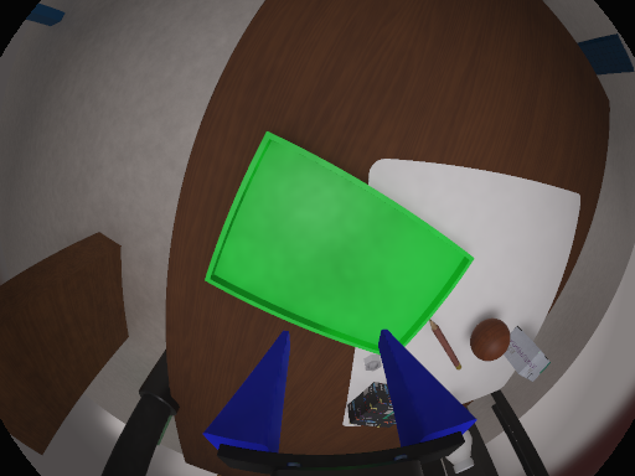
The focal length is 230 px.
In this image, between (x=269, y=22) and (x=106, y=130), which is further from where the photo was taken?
(x=106, y=130)

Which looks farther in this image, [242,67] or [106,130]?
[106,130]

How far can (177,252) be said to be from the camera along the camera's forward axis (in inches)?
7.82

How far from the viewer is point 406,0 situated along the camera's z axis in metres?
0.119

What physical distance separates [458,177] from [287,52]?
0.609 ft

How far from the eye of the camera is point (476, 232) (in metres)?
0.192

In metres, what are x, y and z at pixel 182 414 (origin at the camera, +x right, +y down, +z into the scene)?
(-0.286, 0.376, 0.319)

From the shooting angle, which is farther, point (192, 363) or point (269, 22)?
point (192, 363)

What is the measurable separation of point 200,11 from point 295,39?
1.004 metres

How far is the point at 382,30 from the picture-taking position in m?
0.134

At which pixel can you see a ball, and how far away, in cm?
(490, 340), 18.9 cm

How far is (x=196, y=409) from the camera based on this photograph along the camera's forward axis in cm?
30.3

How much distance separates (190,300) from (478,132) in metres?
0.342

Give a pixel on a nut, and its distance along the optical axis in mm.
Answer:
[372,360], 231 mm

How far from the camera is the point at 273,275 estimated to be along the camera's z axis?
20.2cm

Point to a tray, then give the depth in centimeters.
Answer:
(331, 251), 19.4 centimeters

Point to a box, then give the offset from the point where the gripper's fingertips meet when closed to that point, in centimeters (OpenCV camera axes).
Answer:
(372, 407), offset (6.1, 15.9, 10.9)

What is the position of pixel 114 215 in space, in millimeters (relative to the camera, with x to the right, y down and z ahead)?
(-1002, -113, 803)

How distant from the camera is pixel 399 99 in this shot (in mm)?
156

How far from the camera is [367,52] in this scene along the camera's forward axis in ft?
0.468

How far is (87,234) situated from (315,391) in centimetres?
146.7

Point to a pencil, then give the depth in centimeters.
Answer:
[445, 345], 22.9 centimeters
